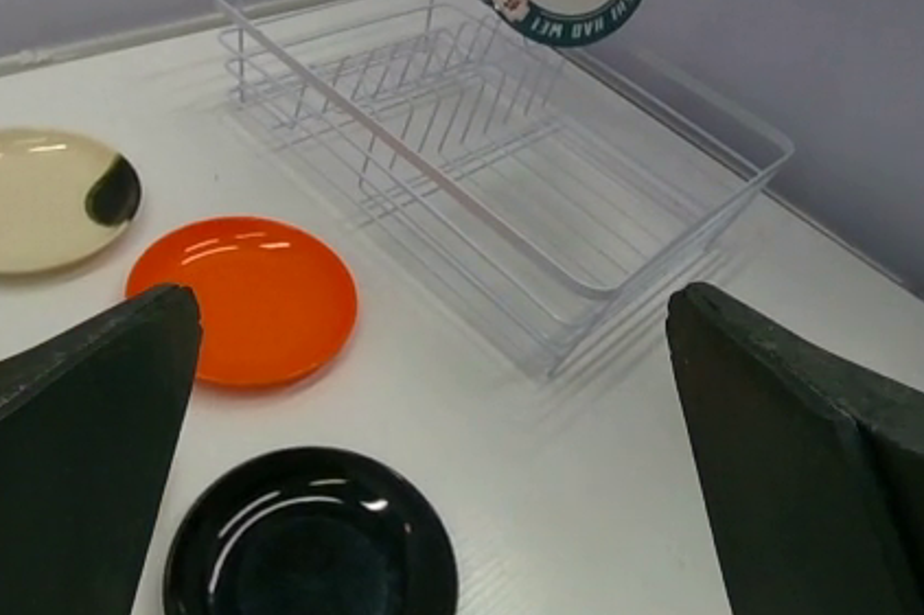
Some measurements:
Would the gripper still be short of the glossy black plate seen at (312,581) after advancing 0.77 inches in the direction it points?
A. Yes
B. No
-> A.
Is the glossy black plate seen at (312,581) located on the left relative to the gripper in this image?
A. Yes
B. No
-> A.
